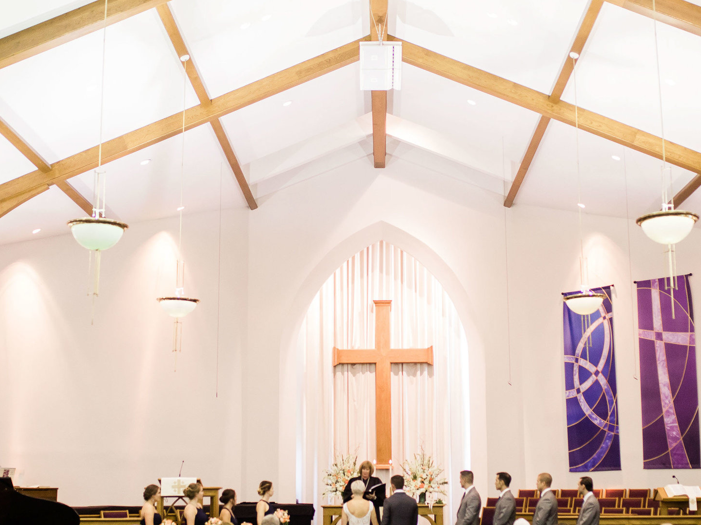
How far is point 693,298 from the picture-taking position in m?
12.9

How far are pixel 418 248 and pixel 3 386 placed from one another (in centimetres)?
634

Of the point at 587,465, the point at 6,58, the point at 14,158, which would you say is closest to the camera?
the point at 6,58

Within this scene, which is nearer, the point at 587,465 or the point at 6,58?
the point at 6,58

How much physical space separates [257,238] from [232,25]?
5.18 metres

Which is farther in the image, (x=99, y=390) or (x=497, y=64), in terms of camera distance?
(x=99, y=390)

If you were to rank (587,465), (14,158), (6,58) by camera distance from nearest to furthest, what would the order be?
(6,58) → (14,158) → (587,465)

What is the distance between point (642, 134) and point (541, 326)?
3898mm

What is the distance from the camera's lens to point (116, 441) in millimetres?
13411

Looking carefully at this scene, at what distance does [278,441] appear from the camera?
1401cm

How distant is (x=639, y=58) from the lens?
31.0ft

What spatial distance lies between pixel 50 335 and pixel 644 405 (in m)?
8.37

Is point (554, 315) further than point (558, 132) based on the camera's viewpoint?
Yes

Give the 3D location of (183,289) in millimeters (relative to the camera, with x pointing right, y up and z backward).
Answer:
(-2424, -393, -13941)

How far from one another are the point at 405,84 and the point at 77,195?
449cm

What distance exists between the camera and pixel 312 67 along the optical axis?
451 inches

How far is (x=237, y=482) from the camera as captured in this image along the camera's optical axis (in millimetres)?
13604

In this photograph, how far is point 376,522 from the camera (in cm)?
902

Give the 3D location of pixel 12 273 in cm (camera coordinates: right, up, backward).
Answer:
(-485, -16, -1377)

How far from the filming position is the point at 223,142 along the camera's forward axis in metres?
12.3

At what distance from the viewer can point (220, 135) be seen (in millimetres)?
12136

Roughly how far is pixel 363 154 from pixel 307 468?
5.03 meters

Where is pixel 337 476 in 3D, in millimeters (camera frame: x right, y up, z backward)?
(-182, -2979, -13340)
